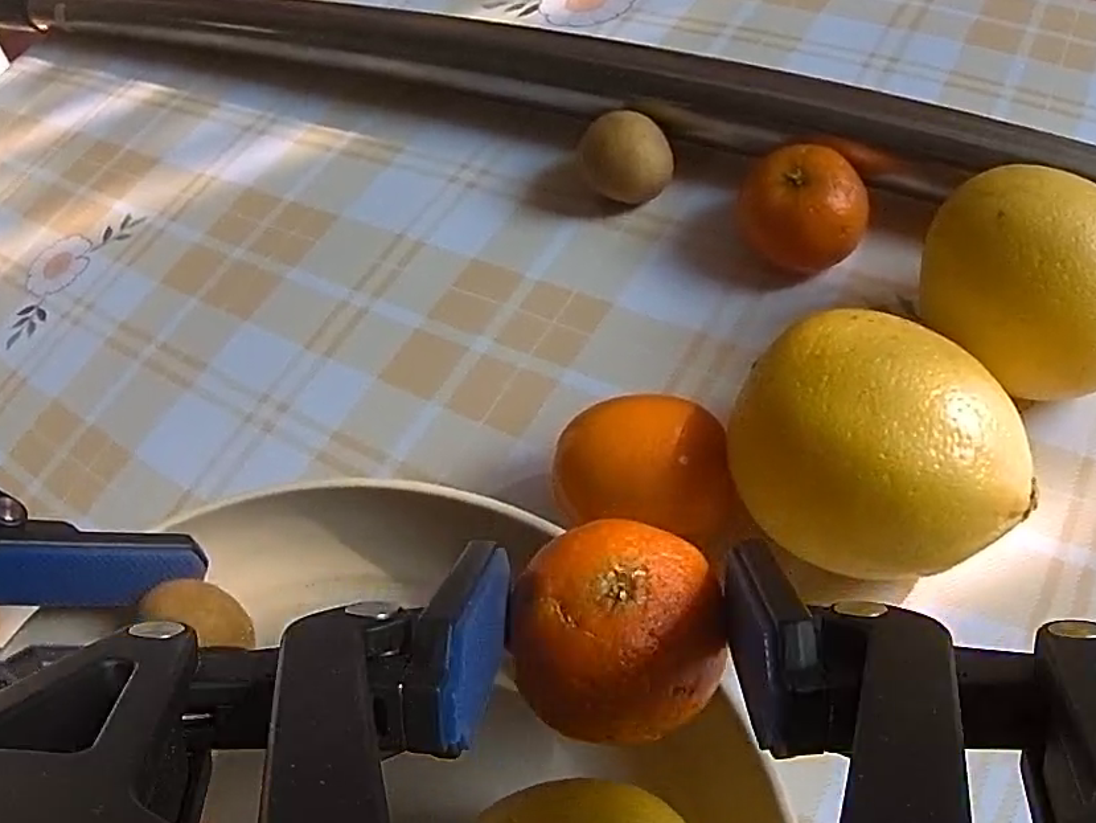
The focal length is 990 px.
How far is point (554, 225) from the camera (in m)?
0.29
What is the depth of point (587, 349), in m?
0.26
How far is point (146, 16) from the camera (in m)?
0.41
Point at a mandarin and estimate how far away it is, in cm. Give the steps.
Location: (618, 629)
Endpoints: (610, 744), (629, 520)
Apparent size = √((629 - 610)² + (744 - 520)²) = 225 px
Real size ≈ 3.1 cm
Depth = focal length · real size / apparent size = 990 · 3.1 / 225 = 13.6 cm
